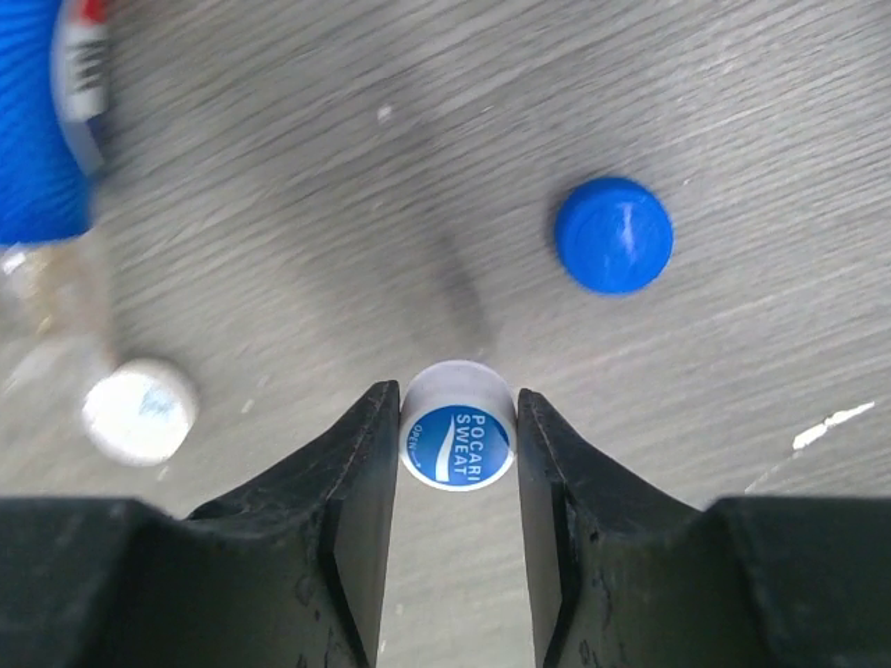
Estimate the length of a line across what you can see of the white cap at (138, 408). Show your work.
True size ≈ 3.1 cm
Edge pixels: (107, 378), (177, 447)
Size in pixels = √((177 - 107)² + (447 - 378)²) = 98 px
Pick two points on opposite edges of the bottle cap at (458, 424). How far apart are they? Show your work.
True size ≈ 3.2 cm
Edge pixels: (458, 361), (458, 490)
Size in pixels = 490 - 361 = 129 px
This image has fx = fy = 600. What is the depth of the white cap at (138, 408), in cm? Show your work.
Distance from the camera = focal length · true size / size in pixels = 600 · 3.1 / 98 = 19.0 cm
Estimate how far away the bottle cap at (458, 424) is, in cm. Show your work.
Distance from the camera = focal length · true size / size in pixels = 600 · 3.2 / 129 = 14.9 cm
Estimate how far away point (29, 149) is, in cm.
12.2
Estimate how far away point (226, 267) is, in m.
0.176
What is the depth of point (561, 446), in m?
0.104
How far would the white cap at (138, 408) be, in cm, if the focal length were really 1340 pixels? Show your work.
Distance from the camera = focal length · true size / size in pixels = 1340 · 3.1 / 98 = 42.4 cm
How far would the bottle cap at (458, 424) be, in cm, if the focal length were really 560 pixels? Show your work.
Distance from the camera = focal length · true size / size in pixels = 560 · 3.2 / 129 = 13.9 cm
